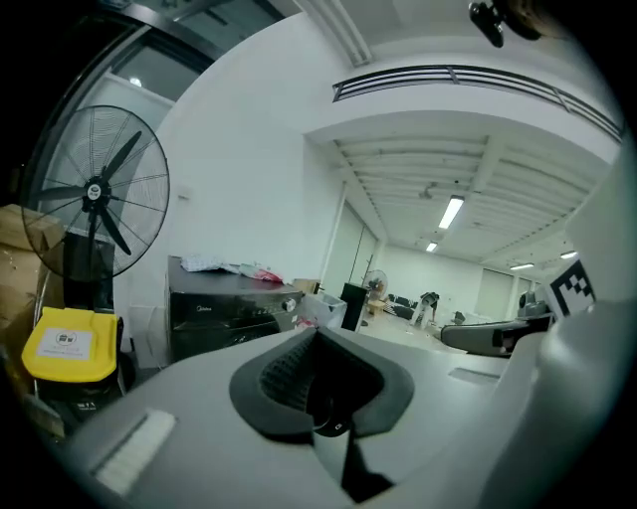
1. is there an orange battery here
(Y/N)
N
2. Is a washing machine in the frame? (Y/N)
Y
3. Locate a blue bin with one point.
I can't tell, because I don't see any blue bin.
